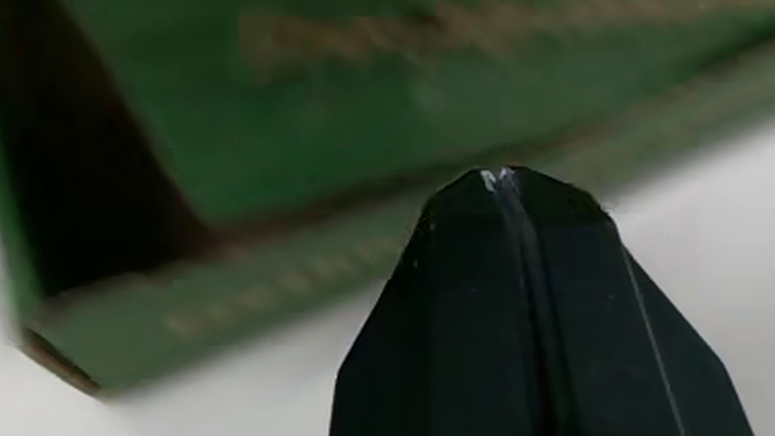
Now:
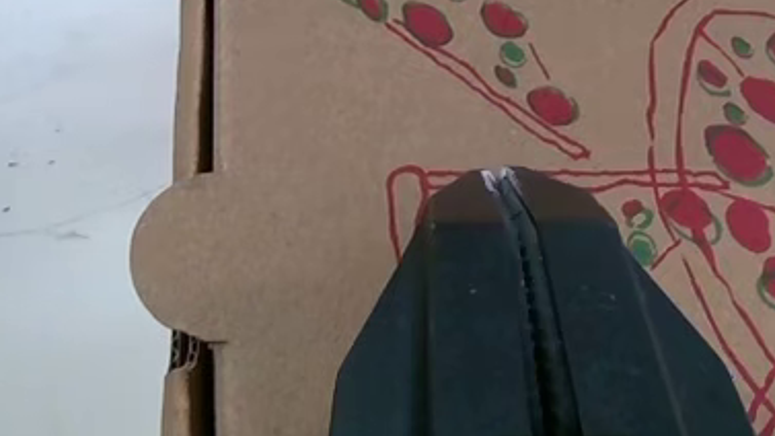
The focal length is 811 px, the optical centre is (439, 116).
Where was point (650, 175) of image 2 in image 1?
out of view
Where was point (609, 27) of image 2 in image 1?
out of view
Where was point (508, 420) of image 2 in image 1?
on the gripper
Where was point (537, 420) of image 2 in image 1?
on the gripper
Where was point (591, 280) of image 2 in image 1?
on the gripper
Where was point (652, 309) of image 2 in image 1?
on the gripper
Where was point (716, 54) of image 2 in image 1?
out of view
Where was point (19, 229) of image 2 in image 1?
out of view
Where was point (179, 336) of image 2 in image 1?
on the gripper
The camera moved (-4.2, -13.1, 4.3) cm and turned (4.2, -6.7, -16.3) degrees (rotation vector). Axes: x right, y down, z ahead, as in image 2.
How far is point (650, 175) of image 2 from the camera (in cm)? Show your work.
In image 1: out of view, so can't triangulate
Depth ≈ 11.7 cm
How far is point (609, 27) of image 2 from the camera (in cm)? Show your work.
In image 1: out of view, so can't triangulate
Depth ≈ 13.0 cm
